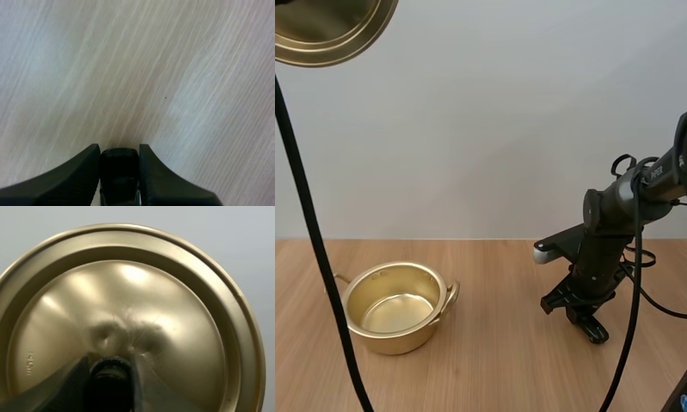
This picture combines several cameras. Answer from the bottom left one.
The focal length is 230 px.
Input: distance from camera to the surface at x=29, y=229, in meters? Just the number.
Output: 0.527
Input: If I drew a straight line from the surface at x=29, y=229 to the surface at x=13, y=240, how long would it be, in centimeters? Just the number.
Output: 4.6
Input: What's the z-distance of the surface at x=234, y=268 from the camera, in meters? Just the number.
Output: 0.472
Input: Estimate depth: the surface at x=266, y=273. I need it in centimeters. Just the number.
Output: 46.7
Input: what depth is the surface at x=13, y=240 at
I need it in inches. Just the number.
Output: 20.7
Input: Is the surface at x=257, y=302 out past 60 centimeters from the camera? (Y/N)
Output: N
